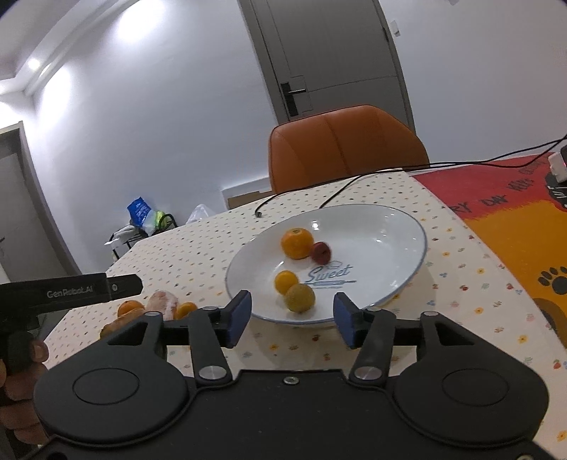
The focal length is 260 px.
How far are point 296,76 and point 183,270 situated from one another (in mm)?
1537

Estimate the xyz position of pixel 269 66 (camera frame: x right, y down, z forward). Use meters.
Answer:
(-0.141, -1.085, 1.461)

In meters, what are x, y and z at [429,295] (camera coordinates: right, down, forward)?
(0.124, 0.056, 0.210)

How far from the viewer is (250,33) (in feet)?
4.45

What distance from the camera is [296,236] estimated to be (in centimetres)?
31.2

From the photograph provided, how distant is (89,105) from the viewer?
1.55 meters

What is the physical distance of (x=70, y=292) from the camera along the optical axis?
0.12 m

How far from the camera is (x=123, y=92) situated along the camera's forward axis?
4.993 ft

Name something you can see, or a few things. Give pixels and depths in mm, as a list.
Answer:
- yellow-green fruit (300, 298): 232 mm
- small yellow-orange fruit (286, 281): 258 mm
- white plate (390, 234): 285 mm
- dark red fruit (321, 252): 294 mm

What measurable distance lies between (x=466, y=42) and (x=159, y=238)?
1263 millimetres

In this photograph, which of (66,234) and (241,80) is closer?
(241,80)

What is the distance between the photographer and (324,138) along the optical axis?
2.345 feet

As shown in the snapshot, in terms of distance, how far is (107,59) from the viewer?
4.535 feet

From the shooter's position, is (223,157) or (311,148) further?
(223,157)

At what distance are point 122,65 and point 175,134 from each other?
81.1 cm

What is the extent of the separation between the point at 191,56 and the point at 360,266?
1.88 meters

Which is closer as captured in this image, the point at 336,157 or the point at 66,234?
the point at 336,157

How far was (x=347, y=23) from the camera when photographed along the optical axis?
1.29m
